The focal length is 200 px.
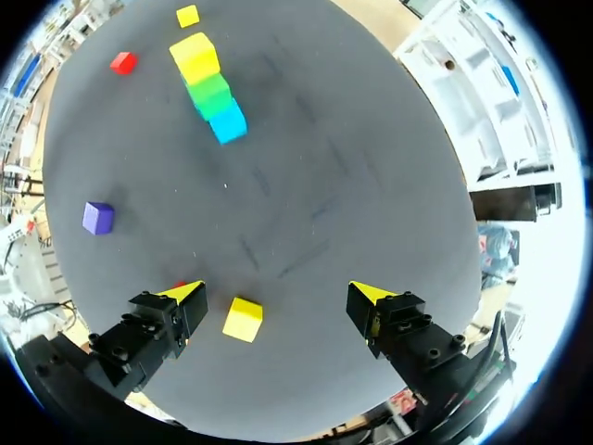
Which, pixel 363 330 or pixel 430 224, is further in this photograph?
pixel 430 224

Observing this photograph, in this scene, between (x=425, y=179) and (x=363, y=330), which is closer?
(x=363, y=330)

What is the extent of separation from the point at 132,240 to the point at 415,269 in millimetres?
345

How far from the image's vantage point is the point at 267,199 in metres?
0.19

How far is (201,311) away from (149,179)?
15.8cm

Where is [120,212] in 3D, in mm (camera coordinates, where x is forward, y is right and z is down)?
(171, -193, -4)

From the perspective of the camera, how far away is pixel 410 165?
0.20 m

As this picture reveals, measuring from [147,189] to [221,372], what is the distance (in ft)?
0.79

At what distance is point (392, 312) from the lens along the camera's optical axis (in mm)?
63

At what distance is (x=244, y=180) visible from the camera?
0.18m

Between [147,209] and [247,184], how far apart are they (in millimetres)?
116

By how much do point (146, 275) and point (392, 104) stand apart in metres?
0.37

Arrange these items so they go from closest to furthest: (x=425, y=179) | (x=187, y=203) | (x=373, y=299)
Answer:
(x=373, y=299)
(x=187, y=203)
(x=425, y=179)

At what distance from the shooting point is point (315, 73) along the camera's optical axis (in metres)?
0.19

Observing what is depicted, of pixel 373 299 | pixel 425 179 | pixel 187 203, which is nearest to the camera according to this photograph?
pixel 373 299

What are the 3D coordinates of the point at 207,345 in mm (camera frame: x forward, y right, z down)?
(181, -91, 152)

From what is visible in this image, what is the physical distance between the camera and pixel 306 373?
0.19 m

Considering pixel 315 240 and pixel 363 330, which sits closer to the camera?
pixel 363 330

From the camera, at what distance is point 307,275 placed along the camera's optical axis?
0.19 metres

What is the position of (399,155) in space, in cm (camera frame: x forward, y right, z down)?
(19.8, 13.8, -7.3)

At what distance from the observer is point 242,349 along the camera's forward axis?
18.5 cm

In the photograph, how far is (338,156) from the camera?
191 millimetres

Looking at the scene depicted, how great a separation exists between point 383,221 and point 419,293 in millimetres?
125
